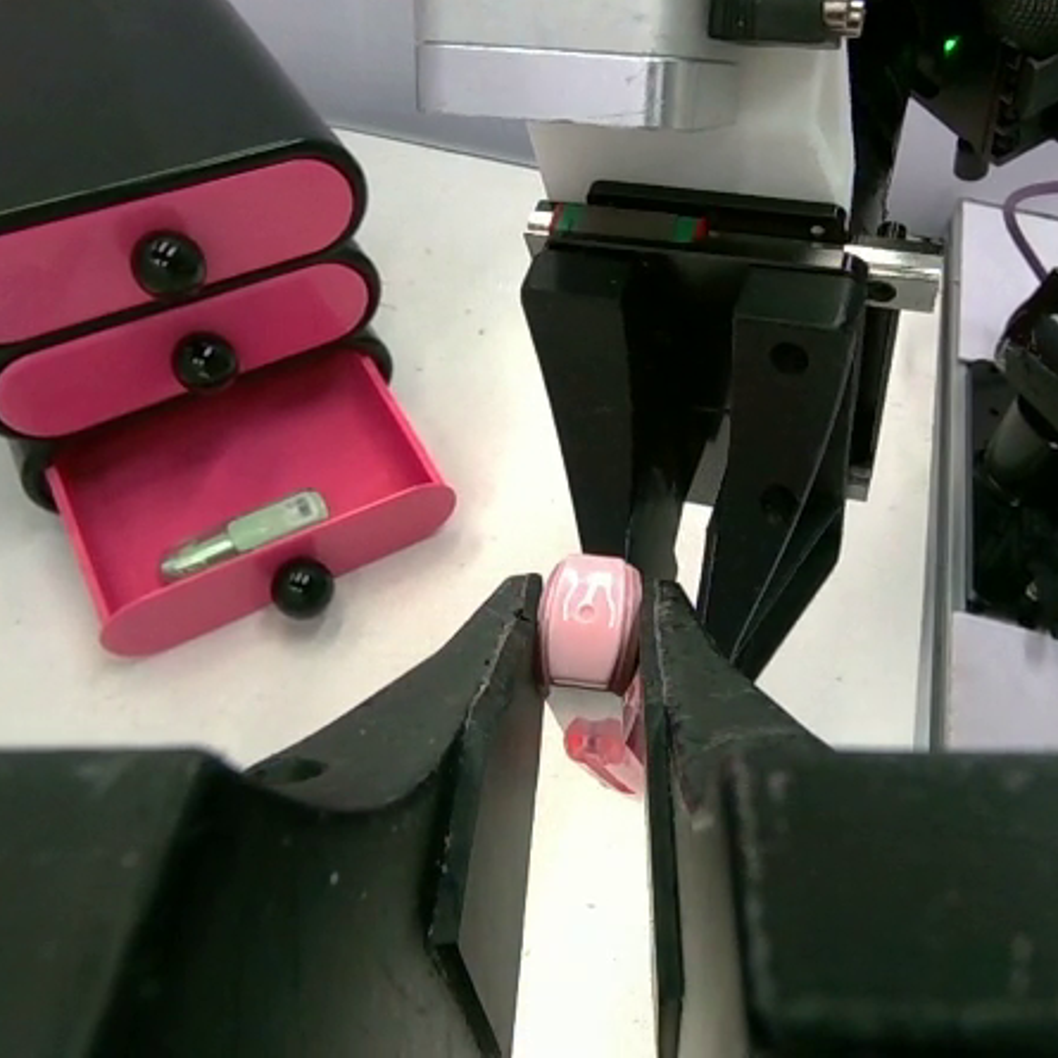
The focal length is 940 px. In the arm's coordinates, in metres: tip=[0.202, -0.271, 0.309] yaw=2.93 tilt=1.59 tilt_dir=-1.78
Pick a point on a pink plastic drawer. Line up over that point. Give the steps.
Pink plastic drawer: at (60, 391)
Spot straight below the gripper: (558, 1012)
Gap right in the image ~ -0.244 m
Gap up in the image ~ 0.227 m
Image right, in the arm's axes = (cos(yaw), sin(yaw)) = (cos(2.93), sin(2.93)) = (-0.978, 0.210)
Image up, in the arm's axes = (-sin(yaw), cos(yaw)) = (-0.210, -0.978)
Move = gap right * image right + gap up * image up = -0.244 * (-0.978, 0.210) + 0.227 * (-0.210, -0.978) = (0.191, -0.273) m
Target = tip + move = (0.202, -0.271) + (0.191, -0.273) = (0.393, -0.544) m
Length of the move = sqrt(0.191**2 + (-0.273)**2) = 0.333 m
Already lined up (within 0.02 m)? 0.333 >= 0.02, so no
